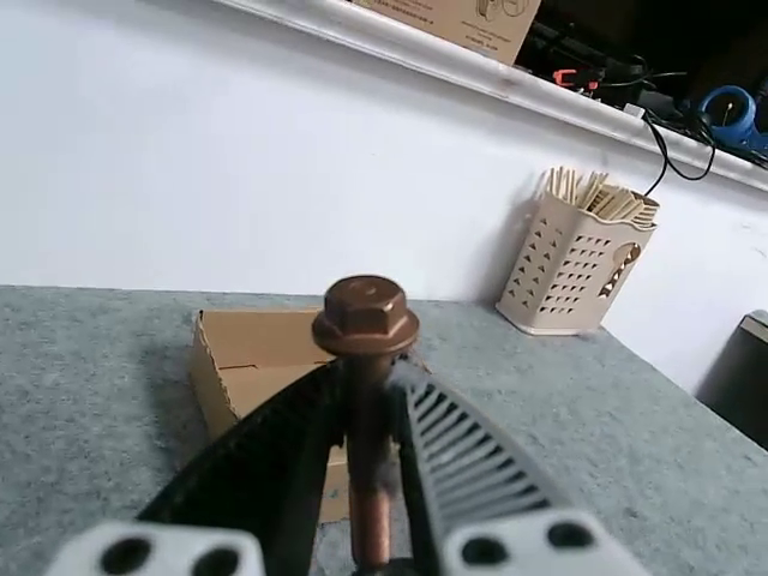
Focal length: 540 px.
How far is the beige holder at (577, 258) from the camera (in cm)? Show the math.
Real size ≈ 15.0 cm
Edge pixels: (547, 334), (597, 216)
Size in pixels = sqrt((597 - 547)^2 + (334 - 216)^2) = 128 px
Depth = focal length * real size / size in pixels = 540 * 15.0 / 128 = 63.3 cm
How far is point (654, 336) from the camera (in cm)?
87.8
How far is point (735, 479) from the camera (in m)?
0.481
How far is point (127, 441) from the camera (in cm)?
31.7
